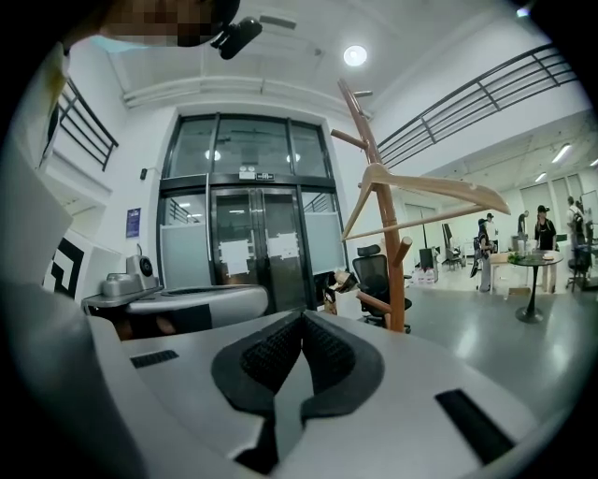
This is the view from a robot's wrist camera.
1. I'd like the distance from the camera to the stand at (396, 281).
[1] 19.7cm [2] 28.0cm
[2] 28.0cm
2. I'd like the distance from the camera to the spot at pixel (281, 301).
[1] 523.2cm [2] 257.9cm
[2] 257.9cm
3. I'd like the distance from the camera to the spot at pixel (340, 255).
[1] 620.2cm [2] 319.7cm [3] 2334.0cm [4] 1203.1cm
[2] 319.7cm
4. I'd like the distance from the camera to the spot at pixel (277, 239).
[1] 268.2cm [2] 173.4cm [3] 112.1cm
[1] 268.2cm
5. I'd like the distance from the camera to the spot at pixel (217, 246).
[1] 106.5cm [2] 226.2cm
[2] 226.2cm
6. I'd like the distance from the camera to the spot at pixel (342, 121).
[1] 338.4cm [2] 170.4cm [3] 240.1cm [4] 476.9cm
[1] 338.4cm
